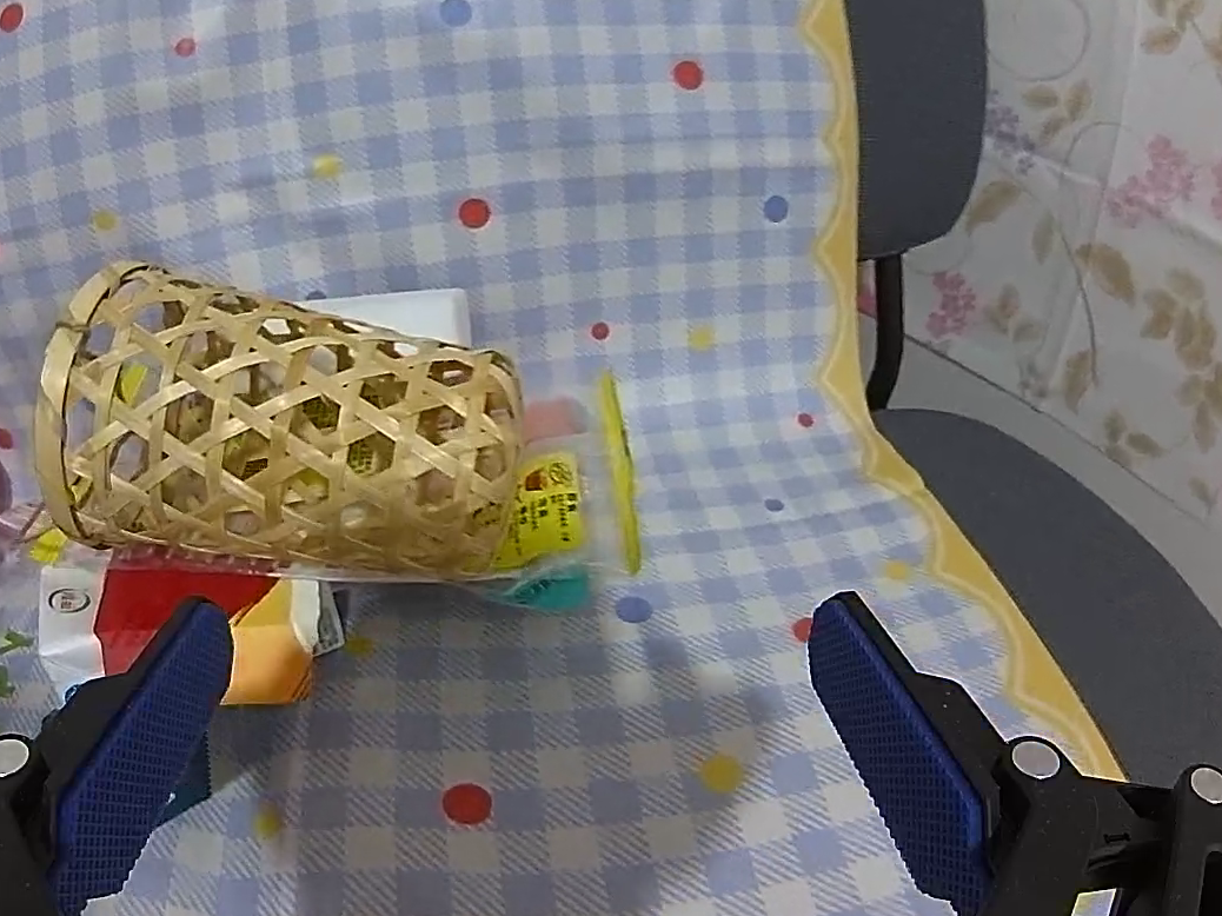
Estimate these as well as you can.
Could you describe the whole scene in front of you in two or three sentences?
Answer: A light-coloured woven basket with an open lattice lies among plastic packaging and other items on a blue-and-white checked cloth with coloured dots and a yellow scalloped border. The two blue-padded jaws of my gripper reach in from the bottom corners. A dark grey chair stands to the right, in front of a surface with a floral pattern.
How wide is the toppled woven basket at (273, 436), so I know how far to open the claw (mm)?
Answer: 76
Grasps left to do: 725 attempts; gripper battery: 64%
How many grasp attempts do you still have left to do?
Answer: I have 725 grasp attempts left to do.
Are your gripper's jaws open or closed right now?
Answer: My gripper's jaws are wide open.
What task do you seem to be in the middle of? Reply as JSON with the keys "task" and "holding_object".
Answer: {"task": "possibly reaching to pick up something from the cluttered cloth-covered surface", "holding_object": false}
